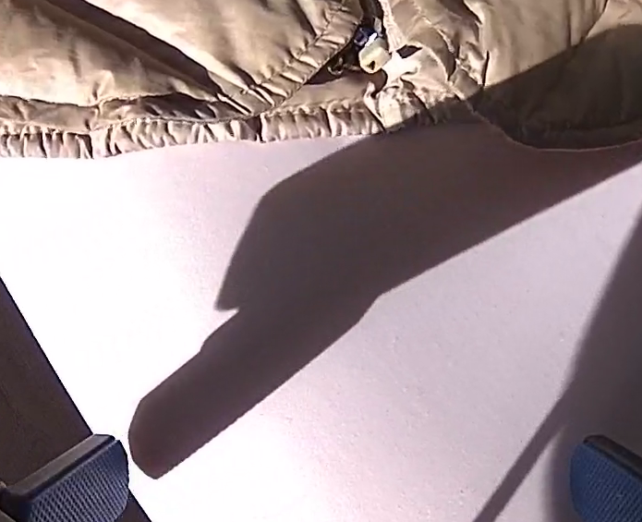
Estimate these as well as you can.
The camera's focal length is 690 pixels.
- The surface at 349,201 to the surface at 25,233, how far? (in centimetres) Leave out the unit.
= 8.6
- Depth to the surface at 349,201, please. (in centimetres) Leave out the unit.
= 17.6
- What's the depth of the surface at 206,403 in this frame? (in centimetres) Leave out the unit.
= 15.7
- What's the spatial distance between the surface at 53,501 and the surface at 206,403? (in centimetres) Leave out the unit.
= 6.0
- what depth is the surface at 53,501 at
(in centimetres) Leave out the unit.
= 9.9
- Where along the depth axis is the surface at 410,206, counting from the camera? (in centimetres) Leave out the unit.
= 17.6
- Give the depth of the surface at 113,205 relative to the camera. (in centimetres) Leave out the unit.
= 17.2
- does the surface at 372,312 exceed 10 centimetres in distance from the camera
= Yes.
